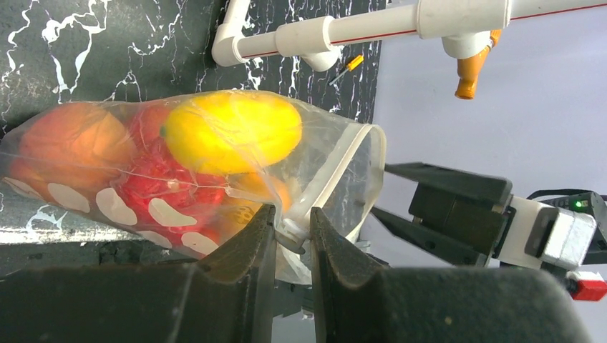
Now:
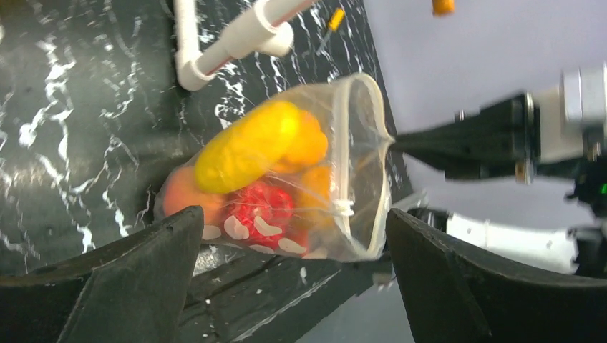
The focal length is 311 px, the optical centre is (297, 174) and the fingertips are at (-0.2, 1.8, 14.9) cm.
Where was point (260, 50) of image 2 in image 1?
[307, 58]
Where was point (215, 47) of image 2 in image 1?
[265, 37]
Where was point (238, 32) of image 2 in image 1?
[297, 34]
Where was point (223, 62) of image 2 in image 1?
[265, 53]
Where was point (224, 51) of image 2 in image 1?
[273, 44]
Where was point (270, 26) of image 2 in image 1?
[329, 42]
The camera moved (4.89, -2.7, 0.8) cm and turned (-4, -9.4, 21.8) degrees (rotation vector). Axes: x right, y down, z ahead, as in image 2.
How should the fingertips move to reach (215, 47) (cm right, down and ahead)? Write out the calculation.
Match in image 1: (265, 37)
Lens distortion: small
Corrected for the turn = (265, 37) rotated by (4, 9.4, -21.8) degrees = (261, 26)
Shift in x = 261 - 215 = 46 px
Pixels from centre = 261 - 297 = -36 px
Depth = (focal length × move right - pixels from centre × move ahead) / shift = (311 × 4.89 - (-36) × 0.8) / 46 = (1520.79 - (-28.8)) / 46 = 1549.59 / 46 = 33.7 cm
Right of the camera ≈ -9.0 cm
Down from the camera ≈ -13.9 cm
Offset = (right, down, depth) - fingertips = (-9.0, -13.9, 33.7) - (-0.2, 1.8, 14.9) = (-8.8, -15.7, 18.8) cm
Between the fingers? no
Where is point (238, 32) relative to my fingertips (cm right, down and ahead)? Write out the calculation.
Match in image 1: (297, 34)
Lens distortion: small
Corrected for the turn = (297, 34) rotated by (4, 9.4, -21.8) degrees = (290, 8)
Shift in x = 290 - 238 = 52 px
Pixels from centre = 290 - 297 = -7 px
Depth = (focal length × move right - pixels from centre × move ahead) / shift = (311 × 4.89 - (-7) × 0.8) / 52 = (1520.79 - (-5.6)) / 52 = 1526.39 / 52 = 29.4 cm
Right of the camera ≈ -5.7 cm
Down from the camera ≈ -13.6 cm
Offset = (right, down, depth) - fingertips = (-5.7, -13.6, 29.4) - (-0.2, 1.8, 14.9) = (-5.5, -15.4, 14.5) cm
Between the fingers? no
